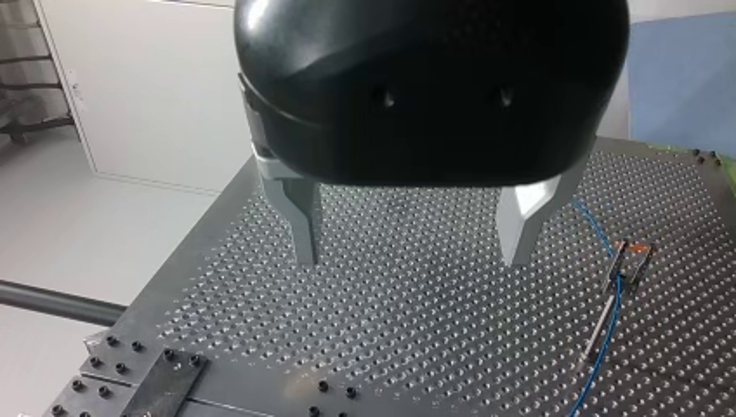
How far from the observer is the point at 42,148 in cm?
220.1

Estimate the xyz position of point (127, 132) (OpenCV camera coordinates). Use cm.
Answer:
(-87.1, -32.5, 187.3)

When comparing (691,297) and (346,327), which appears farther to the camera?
(691,297)

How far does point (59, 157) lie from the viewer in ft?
7.063

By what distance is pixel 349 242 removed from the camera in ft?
2.425

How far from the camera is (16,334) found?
1.485 meters

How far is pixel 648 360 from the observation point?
59.9cm

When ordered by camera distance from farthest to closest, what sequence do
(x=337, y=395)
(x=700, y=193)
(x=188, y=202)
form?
(x=188, y=202) > (x=700, y=193) > (x=337, y=395)

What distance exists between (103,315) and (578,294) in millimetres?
600

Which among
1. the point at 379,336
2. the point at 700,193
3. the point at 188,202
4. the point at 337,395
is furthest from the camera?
the point at 188,202

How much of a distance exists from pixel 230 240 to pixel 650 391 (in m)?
0.544

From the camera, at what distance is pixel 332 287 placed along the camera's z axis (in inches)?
26.29

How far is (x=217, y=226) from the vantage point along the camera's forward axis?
2.470 feet

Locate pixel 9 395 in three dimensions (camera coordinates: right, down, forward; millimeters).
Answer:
(-924, 432, 1333)

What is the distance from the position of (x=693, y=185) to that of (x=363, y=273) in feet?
1.996

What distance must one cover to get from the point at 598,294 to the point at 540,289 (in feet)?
0.237

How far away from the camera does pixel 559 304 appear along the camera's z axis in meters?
0.663

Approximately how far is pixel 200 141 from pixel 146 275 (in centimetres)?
49.3

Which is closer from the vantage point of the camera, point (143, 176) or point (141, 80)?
point (141, 80)

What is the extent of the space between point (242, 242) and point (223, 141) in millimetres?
1175

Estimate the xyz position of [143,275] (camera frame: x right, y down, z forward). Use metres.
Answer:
(-0.718, 0.157, 1.648)

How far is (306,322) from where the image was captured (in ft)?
2.036
